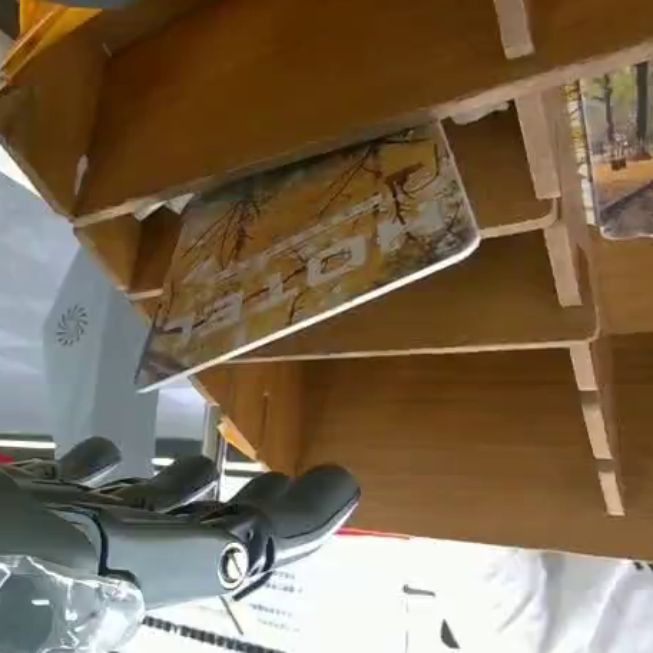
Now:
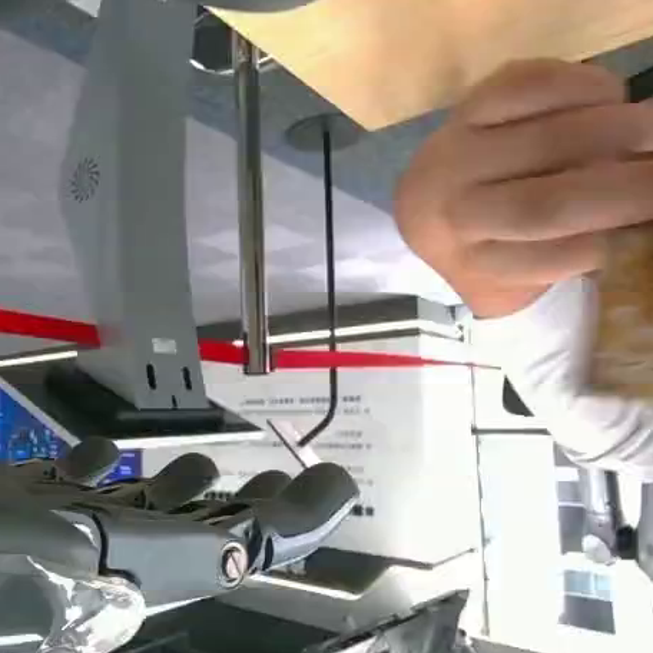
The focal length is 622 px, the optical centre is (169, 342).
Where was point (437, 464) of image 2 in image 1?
[367, 619]
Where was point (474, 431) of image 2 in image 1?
[406, 592]
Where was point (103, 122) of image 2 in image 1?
[99, 276]
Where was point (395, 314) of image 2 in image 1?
hidden
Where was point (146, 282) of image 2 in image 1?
[114, 435]
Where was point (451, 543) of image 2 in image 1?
out of view
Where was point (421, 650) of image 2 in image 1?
out of view
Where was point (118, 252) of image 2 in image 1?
[92, 403]
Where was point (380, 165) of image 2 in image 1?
hidden
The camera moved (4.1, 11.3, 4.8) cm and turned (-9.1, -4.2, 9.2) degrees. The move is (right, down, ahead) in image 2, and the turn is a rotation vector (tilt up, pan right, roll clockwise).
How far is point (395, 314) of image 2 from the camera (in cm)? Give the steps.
Match in image 1: hidden, so can't triangulate
Estimated depth ≈ 509.3 cm
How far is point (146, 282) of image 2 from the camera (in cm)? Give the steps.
Match in image 1: (114, 435)
Lens distortion: small
Without the rotation = (114, 435) rotated by (9.1, 4.2, -9.2) degrees = (167, 340)
Shift in y = 340 - 282 = 58 px
Pixels from centre = 340 - 342 = -2 px
Depth = (focal length × move down - pixels from centre × move ahead) / shift = (622 × 11.3 - (-2) × 4.8) / 58 = (7028.6 - (-9.6)) / 58 = 7038.2 / 58 = 121.3 cm
